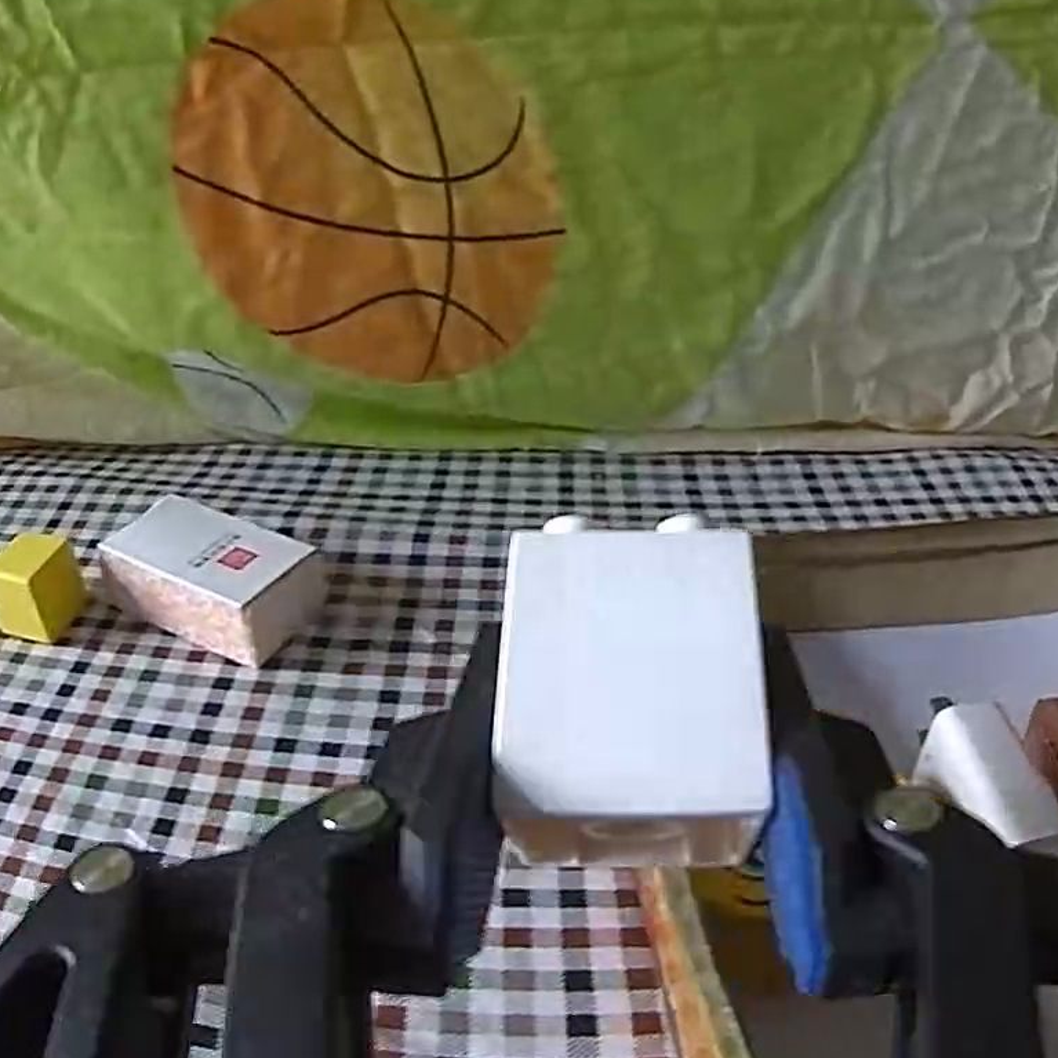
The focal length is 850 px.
If this photo were flipped horizontally, which side would the small white carton @ column 236, row 588 be on, left or right? Answer: Right
Sorting the image centre and the small white carton @ column 236, row 588 by x ascending, which comes first, the centre or the object? Answer: The object
Passing an item from the spot of the yellow cube @ column 36, row 588 to the spot of the white block @ column 626, row 700, which image direction does it move: left or right? Answer: Right
If x runs from the photo's left edge rightward, is the yellow cube @ column 36, row 588's x minus the white block @ column 626, row 700's x positive? Answer: No
If the two objects were slid sideways until they lined up along the camera's line of sight, which would block the other from view, the white block @ column 626, row 700 or the yellow cube @ column 36, row 588? Answer: The white block
